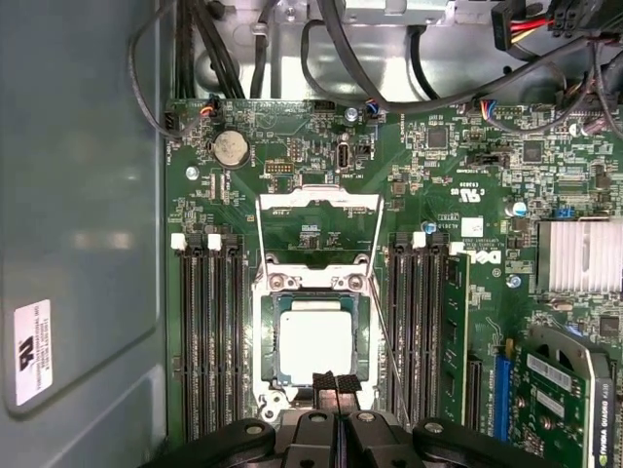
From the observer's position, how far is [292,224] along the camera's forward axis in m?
0.231

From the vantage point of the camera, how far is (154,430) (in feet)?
0.755

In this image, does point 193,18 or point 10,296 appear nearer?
point 10,296

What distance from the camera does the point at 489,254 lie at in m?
0.233

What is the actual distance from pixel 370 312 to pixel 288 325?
0.050 meters

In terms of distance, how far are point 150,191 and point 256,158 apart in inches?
2.50

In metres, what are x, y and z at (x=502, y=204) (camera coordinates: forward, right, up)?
(0.232, 0.116, 0.021)

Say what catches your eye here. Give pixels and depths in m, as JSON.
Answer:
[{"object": "cpu cover", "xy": [318, 195], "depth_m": 0.228}, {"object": "case wall", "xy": [79, 224], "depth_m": 0.148}, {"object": "thin locking lever", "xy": [390, 352], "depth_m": 0.231}]

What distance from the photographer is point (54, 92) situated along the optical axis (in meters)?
0.133

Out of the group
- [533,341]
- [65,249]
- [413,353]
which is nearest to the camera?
[65,249]

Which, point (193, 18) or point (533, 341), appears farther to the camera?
point (193, 18)

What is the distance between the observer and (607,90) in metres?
0.227

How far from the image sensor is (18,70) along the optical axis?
0.116 metres

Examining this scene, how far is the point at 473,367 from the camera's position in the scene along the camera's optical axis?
22.6 cm

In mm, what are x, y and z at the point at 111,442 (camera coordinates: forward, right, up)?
(182, -96, -97)

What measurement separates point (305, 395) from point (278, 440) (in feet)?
0.447

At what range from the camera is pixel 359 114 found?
229 mm

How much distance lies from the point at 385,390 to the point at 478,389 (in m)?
0.055
